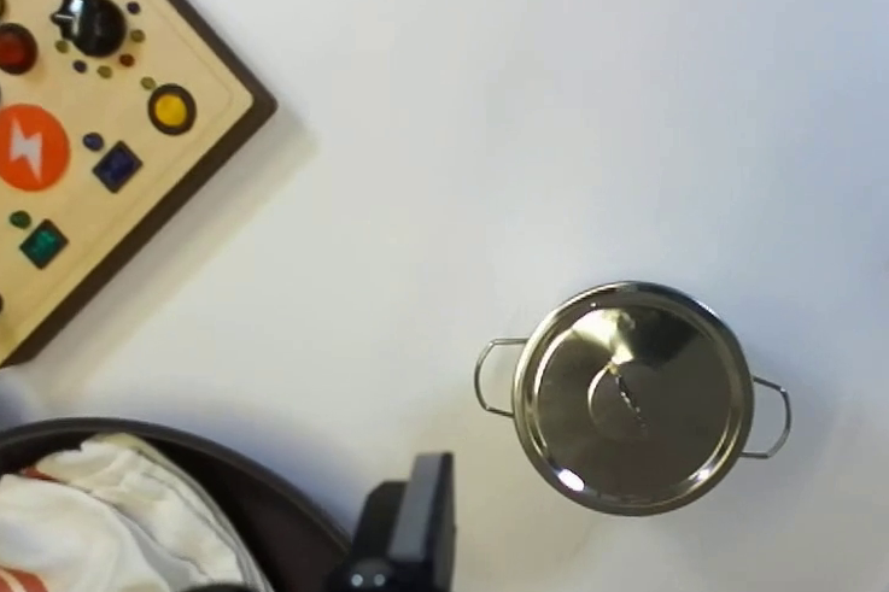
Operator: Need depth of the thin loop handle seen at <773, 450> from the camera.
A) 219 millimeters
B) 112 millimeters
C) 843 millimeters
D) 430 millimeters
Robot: D
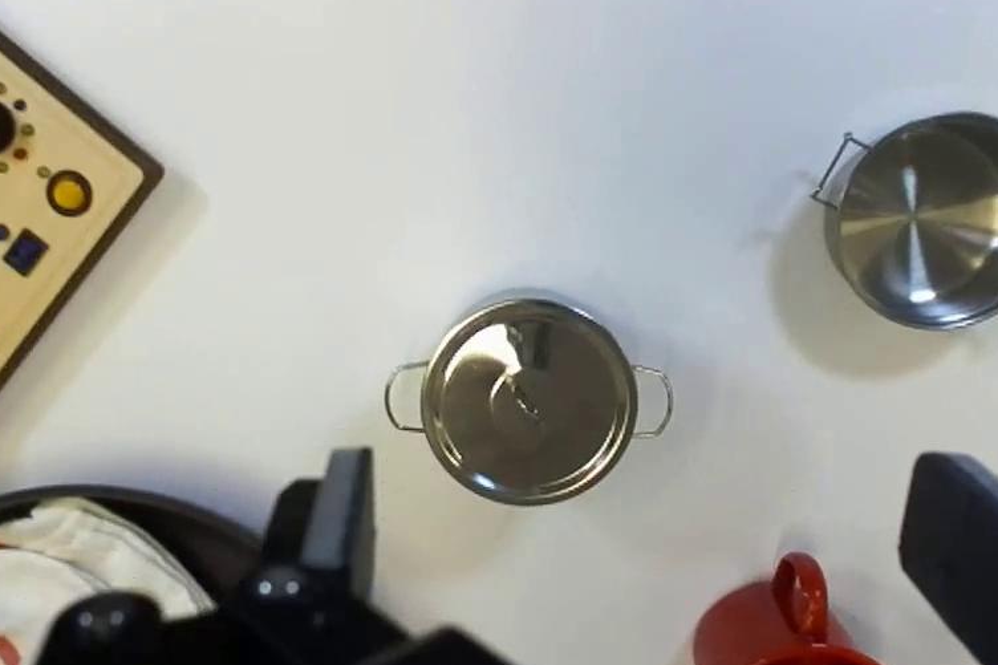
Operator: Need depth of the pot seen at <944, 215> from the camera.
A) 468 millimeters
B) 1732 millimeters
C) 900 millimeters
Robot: A
